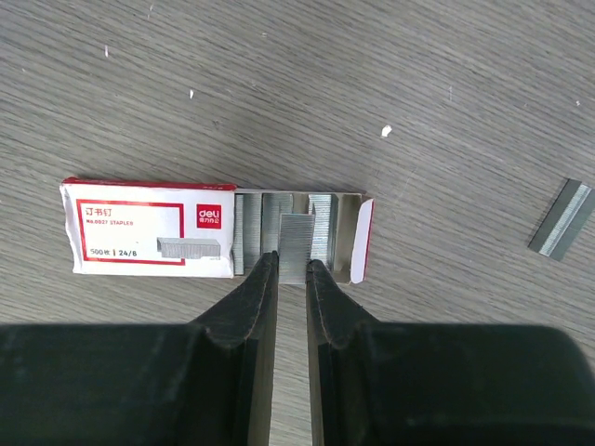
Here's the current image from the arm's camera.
(1) How long is it, the silvery staple strip near (296, 232)?
(a) 2.9 centimeters (b) 4.8 centimeters
Solution: (a)
(2) Set the gripper width for the silvery staple strip near (296, 232): how wide is it, in cm?
Solution: 1.3 centimeters
(3) From this vantage point, how far off is the silvery staple strip near (296, 232)?
(a) 8.0 centimeters (b) 15.1 centimeters
Solution: (b)
(4) Need depth of the box near (128, 228) from the camera.
(a) 22.1 centimeters (b) 14.7 centimeters
Solution: (b)
